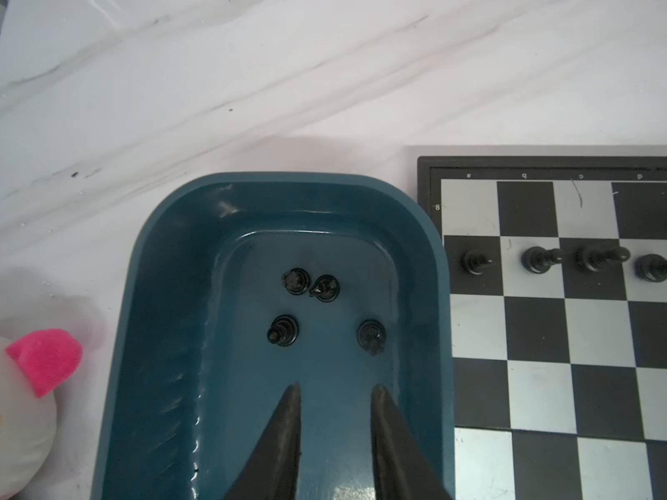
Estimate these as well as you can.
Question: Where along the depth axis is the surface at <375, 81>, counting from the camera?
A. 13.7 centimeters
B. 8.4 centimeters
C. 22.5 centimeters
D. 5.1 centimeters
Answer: C.

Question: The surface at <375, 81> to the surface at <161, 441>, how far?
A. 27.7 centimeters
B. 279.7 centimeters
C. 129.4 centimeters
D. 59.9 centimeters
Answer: A.

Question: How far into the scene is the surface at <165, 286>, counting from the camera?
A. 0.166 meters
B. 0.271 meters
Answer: A.

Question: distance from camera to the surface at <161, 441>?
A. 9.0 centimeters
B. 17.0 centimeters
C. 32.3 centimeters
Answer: B.

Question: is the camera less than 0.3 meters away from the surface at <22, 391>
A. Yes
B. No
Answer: A.

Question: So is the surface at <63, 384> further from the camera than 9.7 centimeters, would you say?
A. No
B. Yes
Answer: B.

